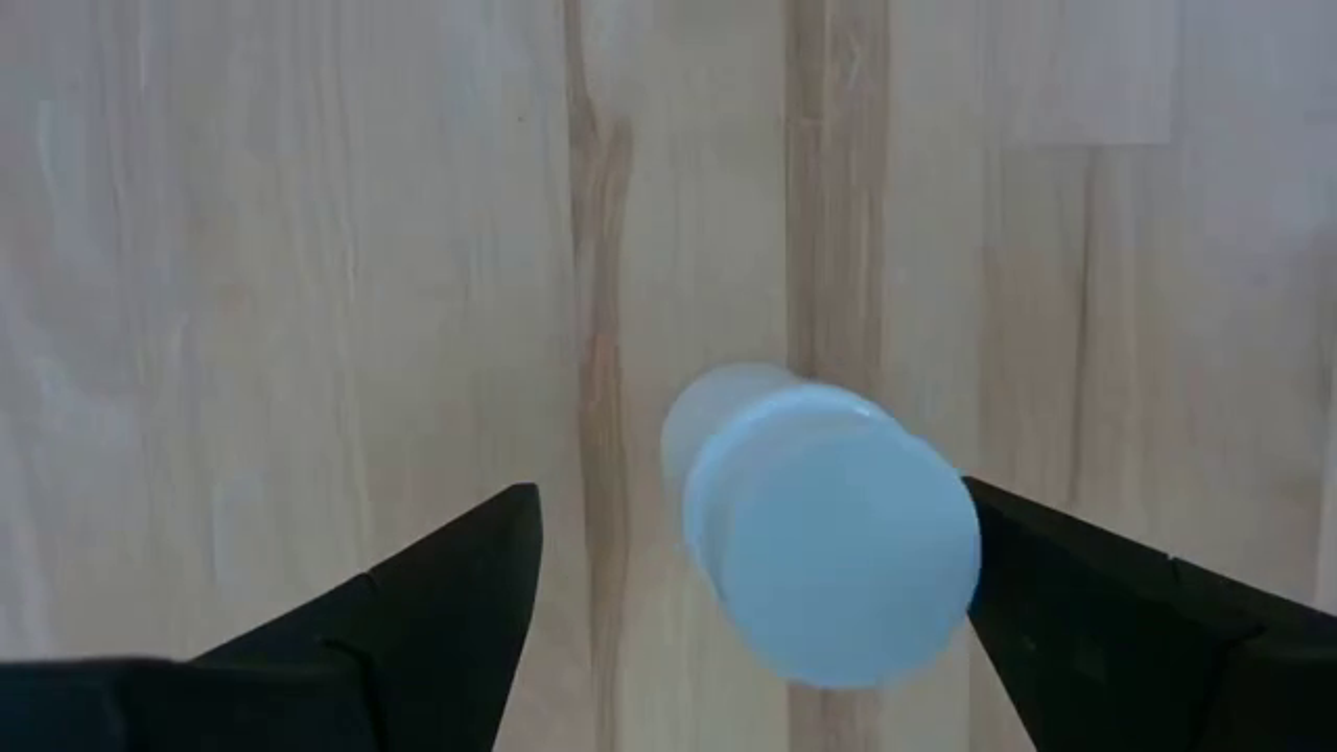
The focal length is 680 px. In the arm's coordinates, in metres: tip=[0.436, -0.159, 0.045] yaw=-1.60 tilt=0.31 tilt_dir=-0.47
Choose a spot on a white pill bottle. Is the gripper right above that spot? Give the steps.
White pill bottle: at (824, 521)
Spot straight below the gripper: (736, 501)
Gap right in the image ≈ 0.007 m
Gap up in the image ≈ 0.003 m
Image right, in the arm's axes = (cos(yaw), sin(yaw)) = (cos(-1.60), sin(-1.60)) = (-0.029, -1.000)
Image up, in the arm's axes = (-sin(yaw), cos(yaw)) = (1.000, -0.029)
Move = gap right × image right + gap up × image up = 0.007 × (-0.029, -1.000) + 0.003 × (1.000, -0.029) = (0.003, -0.007) m
Target = tip + move = (0.436, -0.159) + (0.003, -0.007) = (0.439, -0.166) m
Length of the move = √(0.003² + (-0.007)²) = 0.008 m
Lined up (within 0.02 m)? 0.008 < 0.02, so yes
